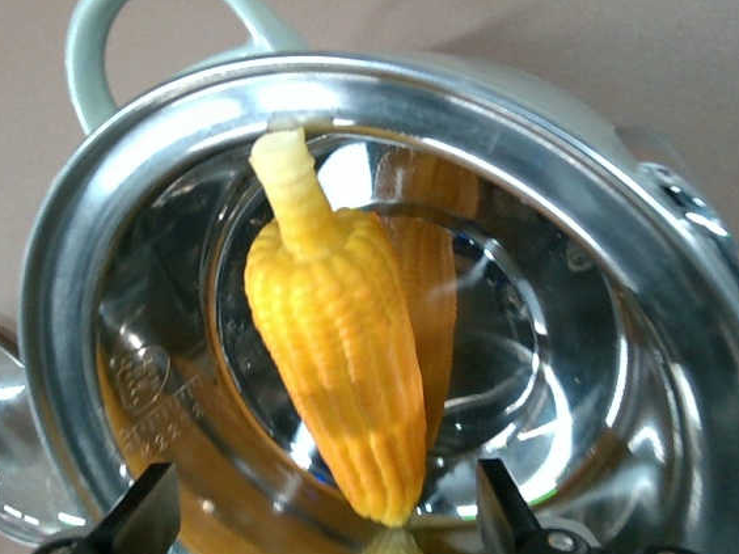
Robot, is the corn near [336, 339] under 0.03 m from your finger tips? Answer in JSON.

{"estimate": false}

